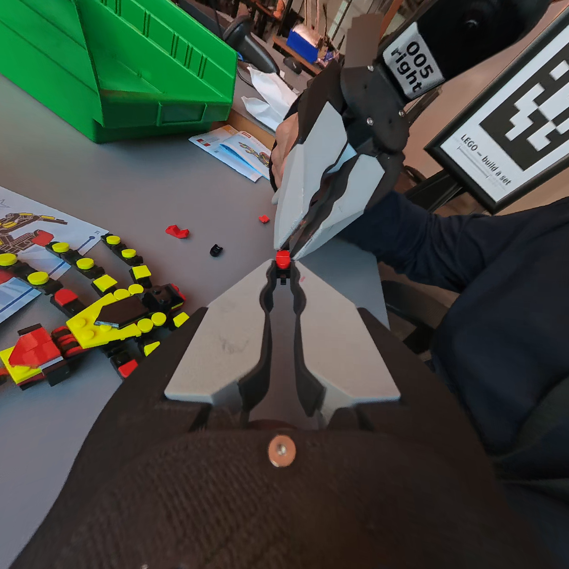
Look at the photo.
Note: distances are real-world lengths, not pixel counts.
* **the spot at [157, 117] ↔ the spot at [137, 110] distance:** 2.6 centimeters.
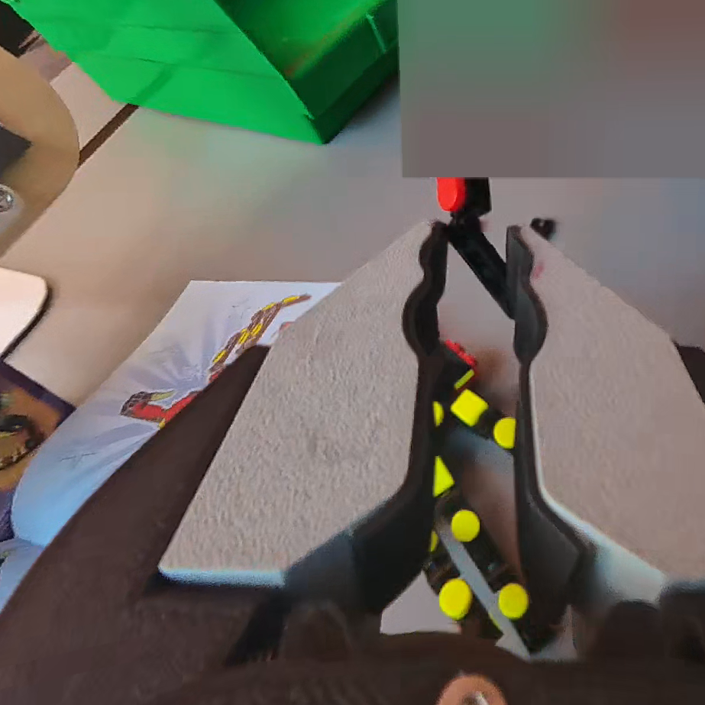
* **the spot at [98, 120] ↔ the spot at [583, 530] distance:** 54.2 centimeters.
